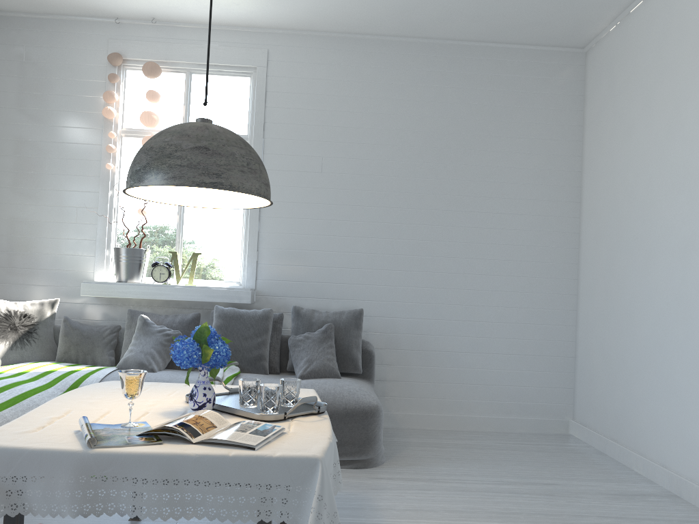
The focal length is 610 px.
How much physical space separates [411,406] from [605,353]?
1.77 meters

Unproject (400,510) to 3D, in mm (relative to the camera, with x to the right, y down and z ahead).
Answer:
(291, 1357, 3464)

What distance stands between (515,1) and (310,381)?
3.49 metres

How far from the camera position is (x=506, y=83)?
5.80 meters

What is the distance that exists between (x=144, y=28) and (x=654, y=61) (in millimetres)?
4424

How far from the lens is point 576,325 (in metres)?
5.74

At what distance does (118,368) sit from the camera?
4.74 meters

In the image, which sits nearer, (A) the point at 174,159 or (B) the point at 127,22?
(A) the point at 174,159

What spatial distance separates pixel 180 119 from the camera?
18.8 ft

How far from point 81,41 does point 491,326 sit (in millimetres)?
4672

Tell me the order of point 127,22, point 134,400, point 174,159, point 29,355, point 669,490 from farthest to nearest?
1. point 127,22
2. point 29,355
3. point 669,490
4. point 134,400
5. point 174,159

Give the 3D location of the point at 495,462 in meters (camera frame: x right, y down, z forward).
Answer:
(1.10, 1.43, 4.58)

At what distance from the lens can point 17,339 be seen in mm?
4882

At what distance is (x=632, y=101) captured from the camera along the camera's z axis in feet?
16.0

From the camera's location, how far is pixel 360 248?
570 cm

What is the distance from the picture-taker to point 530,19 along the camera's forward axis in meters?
5.26

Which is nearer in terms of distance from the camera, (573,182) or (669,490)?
(669,490)

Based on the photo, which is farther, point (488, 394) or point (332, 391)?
point (488, 394)

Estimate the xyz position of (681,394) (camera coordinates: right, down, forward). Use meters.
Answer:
(2.21, 0.81, 4.03)

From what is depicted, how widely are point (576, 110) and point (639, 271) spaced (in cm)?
196

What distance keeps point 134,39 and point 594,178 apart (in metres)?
4.45

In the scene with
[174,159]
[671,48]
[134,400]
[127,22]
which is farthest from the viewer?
[127,22]

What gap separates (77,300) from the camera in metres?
5.57
